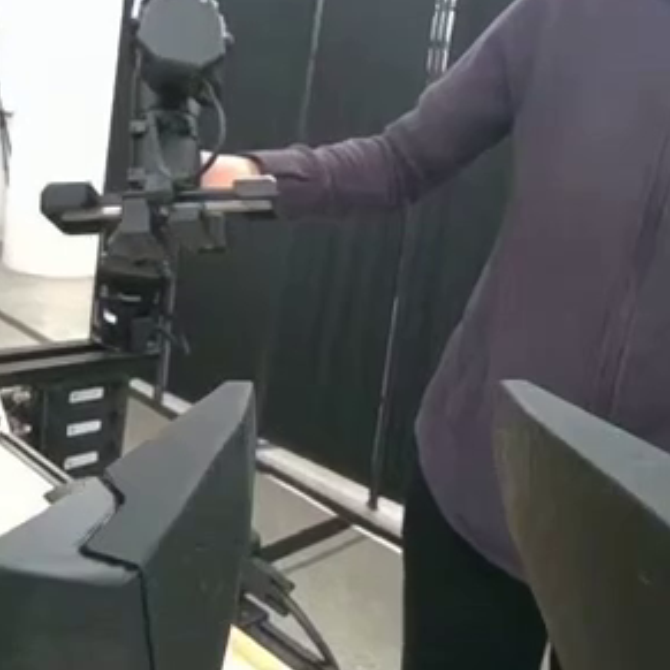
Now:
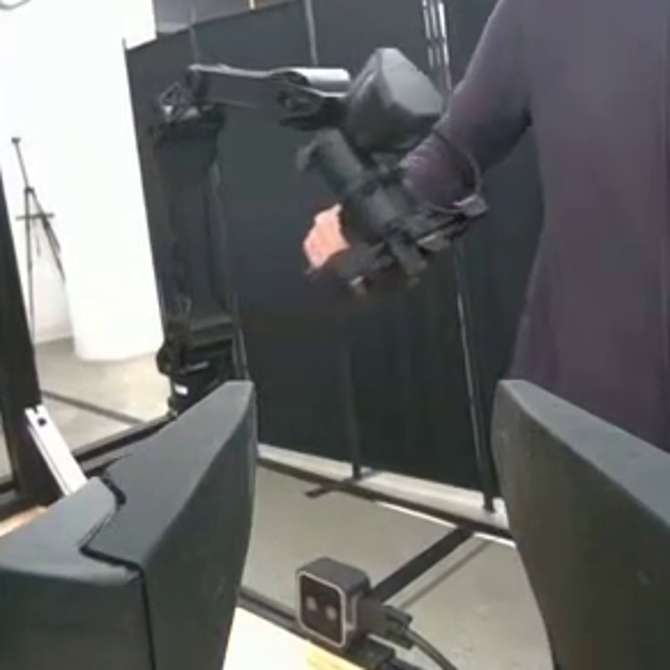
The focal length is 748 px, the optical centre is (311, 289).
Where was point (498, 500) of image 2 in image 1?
[383, 499]
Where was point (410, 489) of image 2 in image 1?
[301, 470]
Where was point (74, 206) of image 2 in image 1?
[37, 111]
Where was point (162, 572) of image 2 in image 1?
on the gripper
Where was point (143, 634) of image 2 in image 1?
on the gripper
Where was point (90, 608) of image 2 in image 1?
on the gripper
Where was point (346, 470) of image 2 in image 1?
hidden
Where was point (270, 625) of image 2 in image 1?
hidden
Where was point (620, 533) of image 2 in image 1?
on the gripper
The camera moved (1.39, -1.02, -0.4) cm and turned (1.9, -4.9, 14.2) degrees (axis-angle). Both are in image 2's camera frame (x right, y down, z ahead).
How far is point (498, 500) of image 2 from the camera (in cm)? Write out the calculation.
Same point in image 1: (383, 499)
Lens distortion: small
With the camera's turn undone = (383, 499) rotated by (-1.9, 4.9, -14.2) degrees = (503, 496)
Parallax in x = 503 - 498 = 5 px, too small to triangulate
Depth ≈ 219.4 cm
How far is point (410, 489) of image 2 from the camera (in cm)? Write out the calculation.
Same point in image 1: (301, 470)
Lens distortion: small
With the camera's turn undone = (301, 470) rotated by (-1.9, 4.9, -14.2) degrees = (413, 486)
Parallax in x = 413 - 410 = 3 px, too small to triangulate
Depth ≈ 236.8 cm
